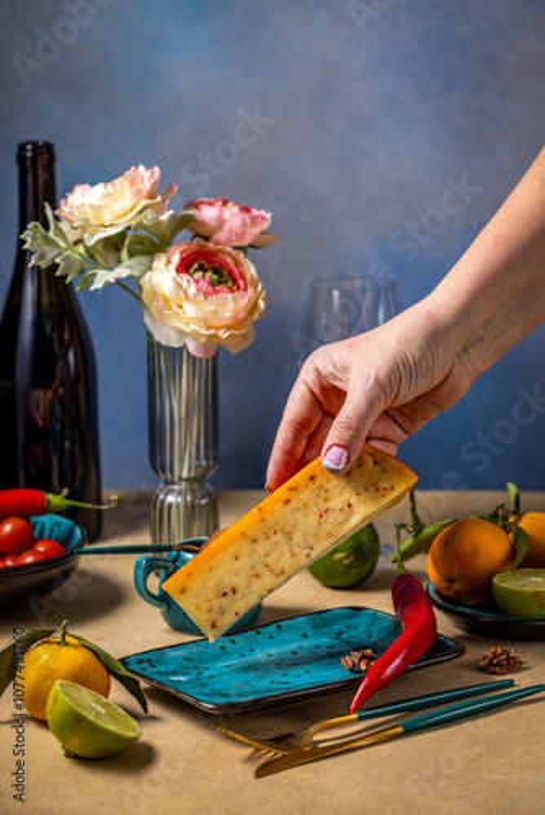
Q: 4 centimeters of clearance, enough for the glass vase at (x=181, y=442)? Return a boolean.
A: false
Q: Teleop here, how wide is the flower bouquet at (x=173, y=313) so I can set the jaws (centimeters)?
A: Just about 17.8 centimeters.
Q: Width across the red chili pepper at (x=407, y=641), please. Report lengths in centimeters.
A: Something like 2.0 centimeters.
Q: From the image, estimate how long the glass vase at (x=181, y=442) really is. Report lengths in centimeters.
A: It's 15.4 centimeters long.
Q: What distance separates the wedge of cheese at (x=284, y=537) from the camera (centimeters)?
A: It's roughly 93.9 centimeters from the lens.
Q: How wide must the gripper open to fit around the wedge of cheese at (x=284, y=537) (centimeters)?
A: My estimate is 4.7 centimeters.
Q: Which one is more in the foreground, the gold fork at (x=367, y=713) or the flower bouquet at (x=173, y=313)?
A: The gold fork, I think.
